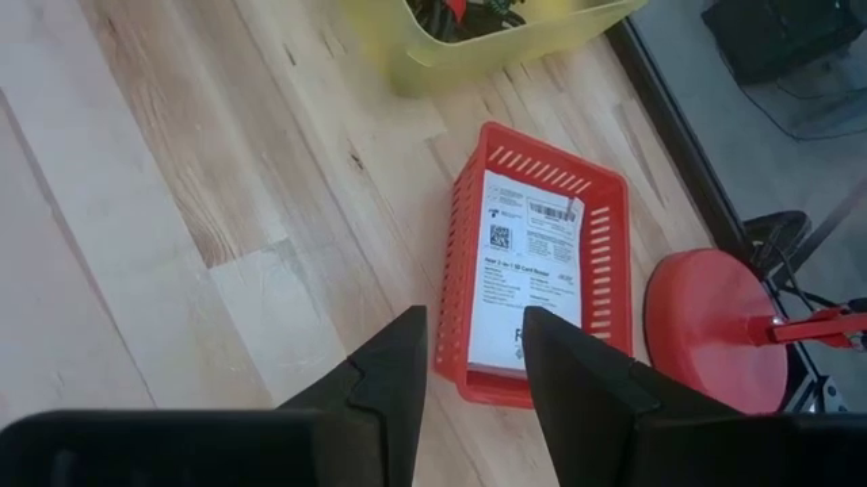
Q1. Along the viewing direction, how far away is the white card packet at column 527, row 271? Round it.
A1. About 10in

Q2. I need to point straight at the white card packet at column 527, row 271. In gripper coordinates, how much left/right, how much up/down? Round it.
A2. Right by 2in, then down by 2in

